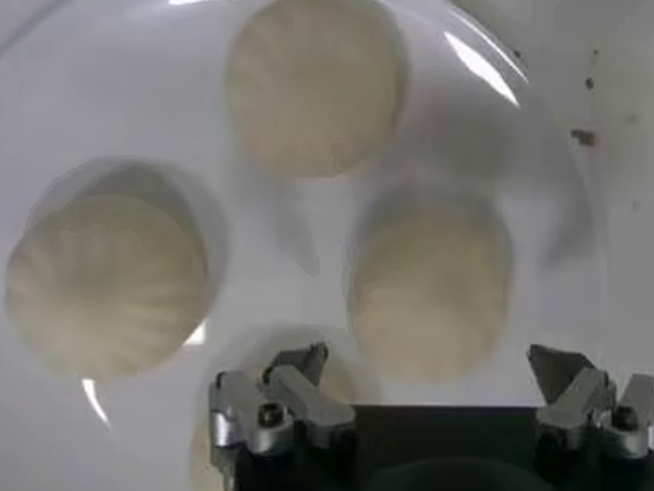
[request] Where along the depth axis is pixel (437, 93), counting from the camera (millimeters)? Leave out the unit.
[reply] 256
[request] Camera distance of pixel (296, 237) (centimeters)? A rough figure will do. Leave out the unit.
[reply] 27
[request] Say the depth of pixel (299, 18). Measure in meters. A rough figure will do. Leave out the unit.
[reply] 0.25
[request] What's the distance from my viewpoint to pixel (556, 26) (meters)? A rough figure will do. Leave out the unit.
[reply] 0.26
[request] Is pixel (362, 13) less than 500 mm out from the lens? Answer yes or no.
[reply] yes
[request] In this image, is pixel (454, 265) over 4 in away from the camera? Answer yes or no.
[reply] yes
